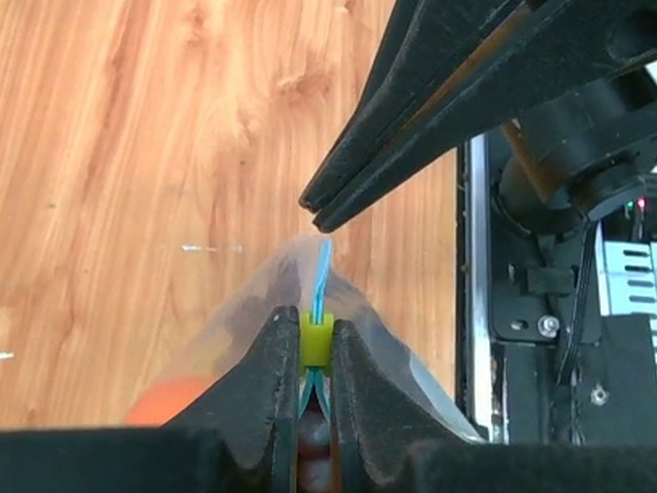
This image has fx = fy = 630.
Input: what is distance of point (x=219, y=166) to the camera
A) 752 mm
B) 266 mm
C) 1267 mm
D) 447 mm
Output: D
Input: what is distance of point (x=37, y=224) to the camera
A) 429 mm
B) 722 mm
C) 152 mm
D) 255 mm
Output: A
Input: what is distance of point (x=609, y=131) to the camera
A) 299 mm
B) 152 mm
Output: A
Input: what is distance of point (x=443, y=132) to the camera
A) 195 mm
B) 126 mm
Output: B
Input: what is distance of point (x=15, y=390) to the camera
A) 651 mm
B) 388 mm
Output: B
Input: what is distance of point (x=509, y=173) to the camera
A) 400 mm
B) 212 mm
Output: A
